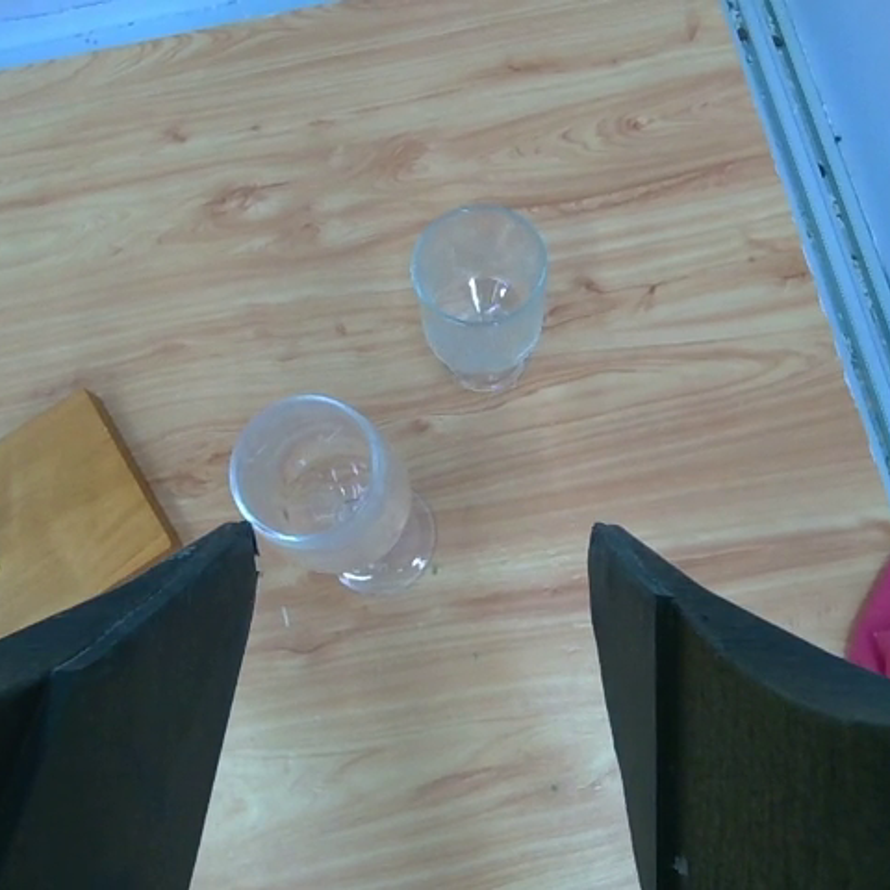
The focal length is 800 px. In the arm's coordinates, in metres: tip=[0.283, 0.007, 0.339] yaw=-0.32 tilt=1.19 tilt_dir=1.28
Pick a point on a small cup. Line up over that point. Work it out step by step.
Small cup: pixel (477, 267)
Where the gripper would land: (480, 651)
Offset right in the picture ≈ 0.003 m
Offset up in the picture ≈ 0.195 m
Picture right, in the arm's axes = (cos(yaw), sin(yaw)) = (cos(-0.32), sin(-0.32)) = (0.949, -0.315)
Picture up, in the arm's axes = (-sin(yaw), cos(yaw)) = (0.315, 0.949)
Move = offset right × picture right + offset up × picture up = 0.003 × (0.949, -0.315) + 0.195 × (0.315, 0.949) = (0.064, 0.184) m
New position = tip + move = (0.283, 0.007) + (0.064, 0.184) = (0.347, 0.191) m
Length of the move = √(0.064² + 0.184²) = 0.195 m
Lined up already (within 0.02 m)? 0.195 ≥ 0.02, so no
